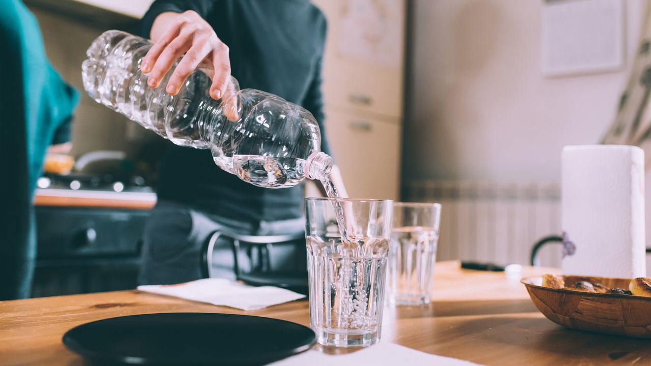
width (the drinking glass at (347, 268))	8 centimeters
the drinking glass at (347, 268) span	15 centimeters
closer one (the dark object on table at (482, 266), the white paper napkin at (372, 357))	the white paper napkin
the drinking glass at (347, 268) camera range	81 centimeters
